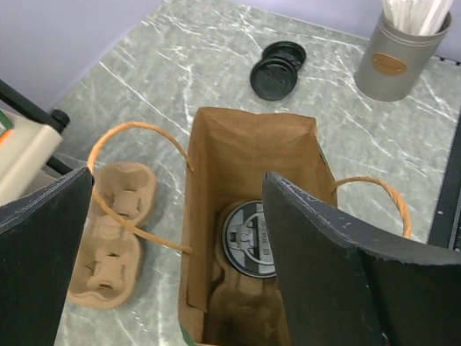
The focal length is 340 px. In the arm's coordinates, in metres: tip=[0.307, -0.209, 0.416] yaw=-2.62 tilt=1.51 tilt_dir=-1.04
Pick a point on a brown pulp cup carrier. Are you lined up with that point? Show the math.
Brown pulp cup carrier: pixel (236, 280)
Spot straight below the gripper: (206, 282)
Gap right in the picture ≈ 0.027 m
Gap up in the picture ≈ 0.040 m
Picture right, in the arm's axes = (cos(yaw), sin(yaw)) = (cos(-2.62), sin(-2.62)) = (-0.867, -0.498)
Picture up, in the arm's axes = (-sin(yaw), cos(yaw)) = (0.498, -0.867)
Move = gap right * picture right + gap up * picture up = 0.027 * (-0.867, -0.498) + 0.040 * (0.498, -0.867) = (-0.003, -0.048) m
Target = tip + move = (0.307, -0.209) + (-0.003, -0.048) = (0.304, -0.257) m
Distance to move = sqrt((-0.003)^2 + (-0.048)^2) = 0.048 m
Lined up (within 0.02 m)? 0.048 >= 0.02, so no
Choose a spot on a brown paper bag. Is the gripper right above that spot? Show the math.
Brown paper bag: pixel (236, 144)
Spot straight below the gripper: (206, 282)
Gap right in the picture ≈ 0.034 m
Gap up in the picture ≈ 0.140 m
Picture right, in the arm's axes = (cos(yaw), sin(yaw)) = (cos(-2.62), sin(-2.62)) = (-0.867, -0.498)
Picture up, in the arm's axes = (-sin(yaw), cos(yaw)) = (0.498, -0.867)
Move = gap right * picture right + gap up * picture up = 0.034 * (-0.867, -0.498) + 0.140 * (0.498, -0.867) = (0.040, -0.138) m
Target = tip + move = (0.307, -0.209) + (0.040, -0.138) = (0.347, -0.347) m
Distance to move = sqrt(0.040^2 + (-0.138)^2) = 0.144 m
Lined up (within 0.02 m)? 0.144 >= 0.02, so no
